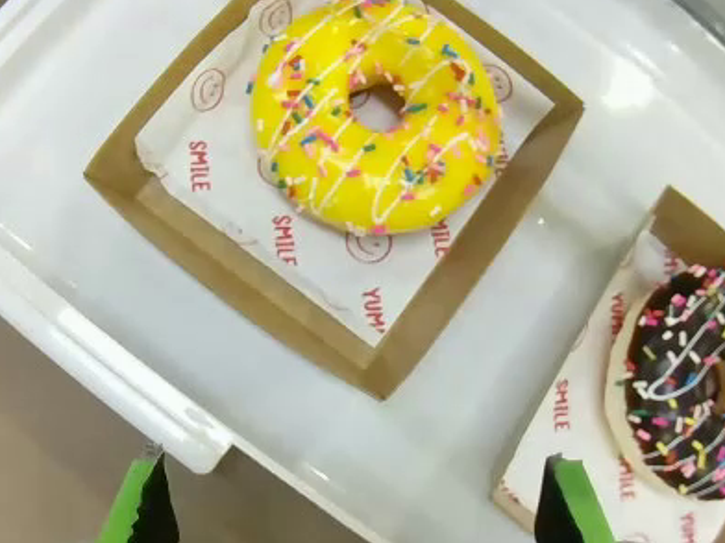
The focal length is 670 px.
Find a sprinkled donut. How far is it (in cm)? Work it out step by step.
Position in the image: (367, 181)
Edge pixels: (252, 115), (498, 115)
Span in pixels = 498 - 252 = 246 px
Actual span: about 9.0 cm
Distance from the camera = focal length * actual span / span in pixels = 670 * 9.0 / 246 = 24.5 cm
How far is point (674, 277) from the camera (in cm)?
23.8
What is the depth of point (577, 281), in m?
0.260
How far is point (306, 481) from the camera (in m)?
0.234
